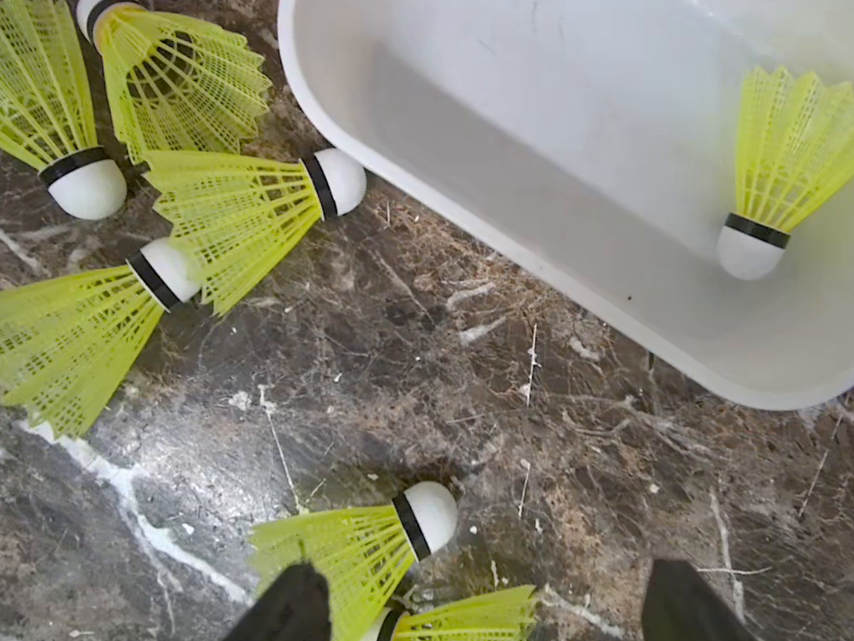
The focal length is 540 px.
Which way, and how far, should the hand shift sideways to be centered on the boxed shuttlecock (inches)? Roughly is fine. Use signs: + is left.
-5

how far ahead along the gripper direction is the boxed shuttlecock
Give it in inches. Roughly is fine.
6

